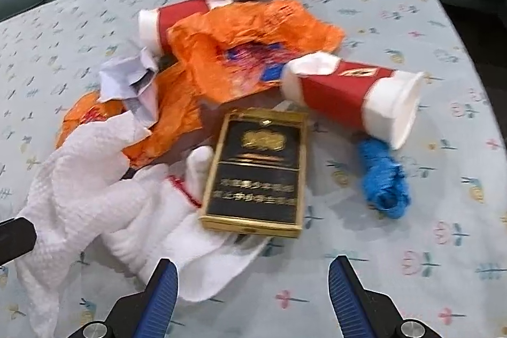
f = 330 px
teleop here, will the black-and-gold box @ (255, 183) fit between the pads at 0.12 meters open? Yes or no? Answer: Yes
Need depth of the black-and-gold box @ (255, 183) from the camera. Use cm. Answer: 18.9
